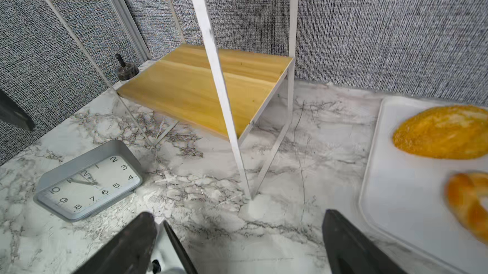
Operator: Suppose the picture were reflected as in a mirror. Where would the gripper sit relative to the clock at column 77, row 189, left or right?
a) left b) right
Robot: a)
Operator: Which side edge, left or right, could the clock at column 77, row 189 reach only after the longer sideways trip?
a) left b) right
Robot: b)
